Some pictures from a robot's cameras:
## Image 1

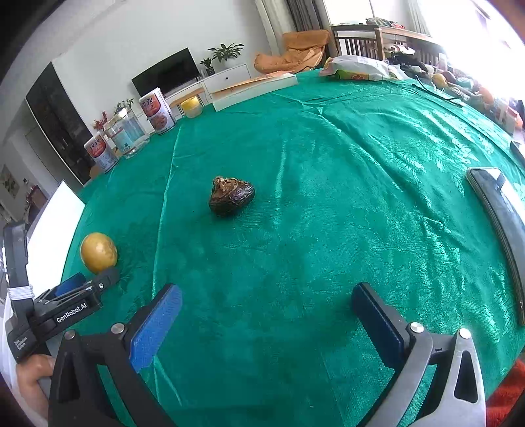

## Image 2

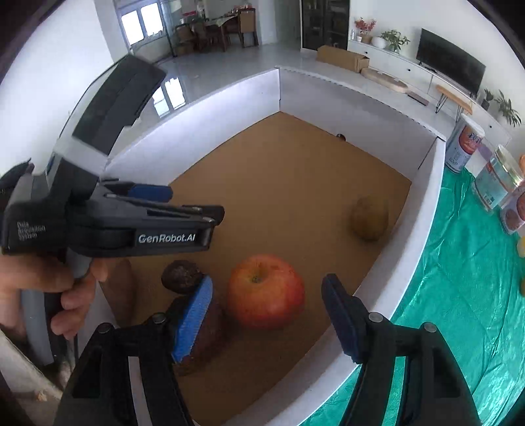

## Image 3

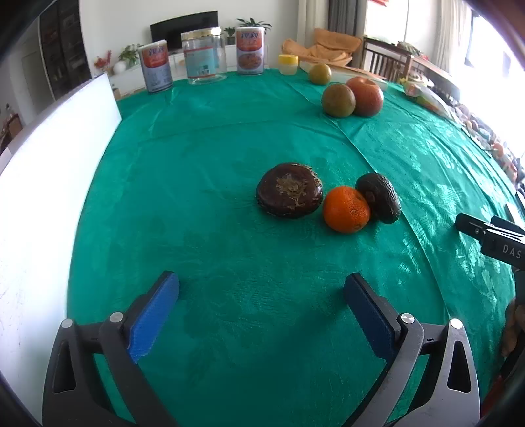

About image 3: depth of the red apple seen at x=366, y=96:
9in
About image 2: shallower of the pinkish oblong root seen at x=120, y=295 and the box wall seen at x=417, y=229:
the box wall
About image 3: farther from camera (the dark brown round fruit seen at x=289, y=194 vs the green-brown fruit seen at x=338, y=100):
the green-brown fruit
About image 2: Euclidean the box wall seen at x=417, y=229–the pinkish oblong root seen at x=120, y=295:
12in
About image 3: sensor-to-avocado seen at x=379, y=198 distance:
5in
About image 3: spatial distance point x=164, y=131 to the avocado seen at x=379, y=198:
10in
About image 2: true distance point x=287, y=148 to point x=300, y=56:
119in
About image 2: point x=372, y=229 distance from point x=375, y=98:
8in
